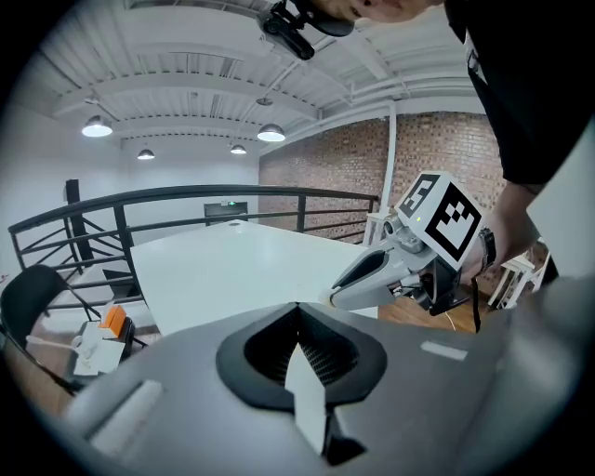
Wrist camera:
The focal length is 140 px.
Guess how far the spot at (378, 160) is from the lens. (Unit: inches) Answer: 79.3 inches
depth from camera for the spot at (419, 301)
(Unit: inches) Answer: 4.8 inches
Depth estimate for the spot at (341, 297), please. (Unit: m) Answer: 0.151 metres
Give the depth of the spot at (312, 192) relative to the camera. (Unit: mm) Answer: 1313 millimetres
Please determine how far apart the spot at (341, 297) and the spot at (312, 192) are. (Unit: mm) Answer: 1260 millimetres
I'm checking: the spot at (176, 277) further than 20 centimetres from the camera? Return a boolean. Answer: true
